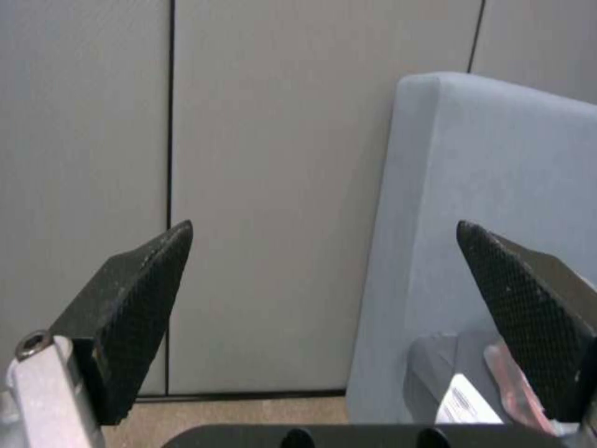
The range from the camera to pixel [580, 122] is 49.6 cm.
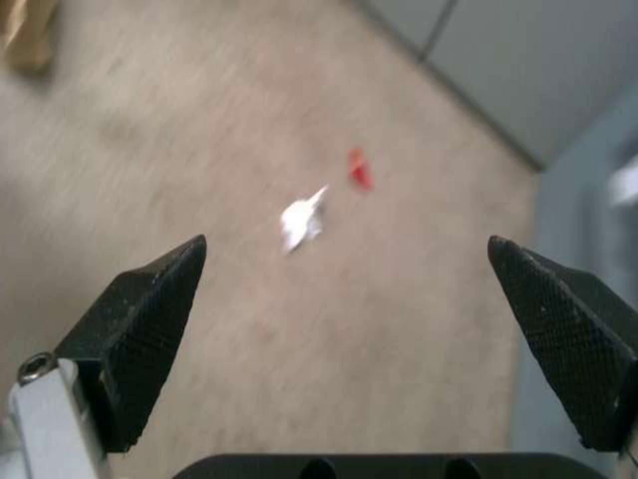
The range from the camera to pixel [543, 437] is 36.0 cm.
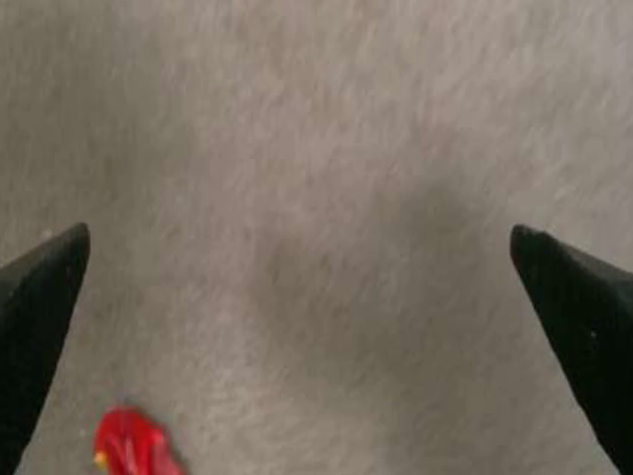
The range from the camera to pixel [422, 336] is 25.1 cm.
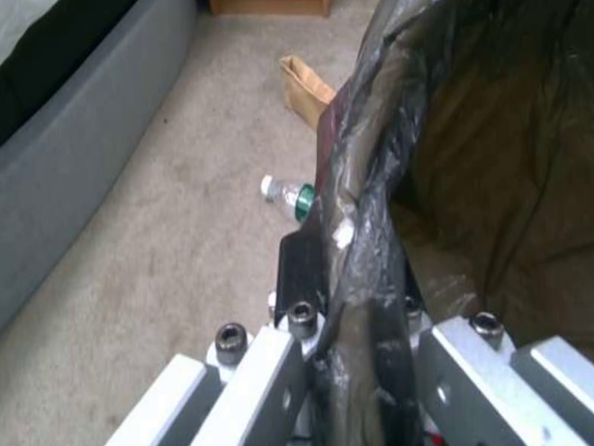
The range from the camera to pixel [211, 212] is 73.9 cm.
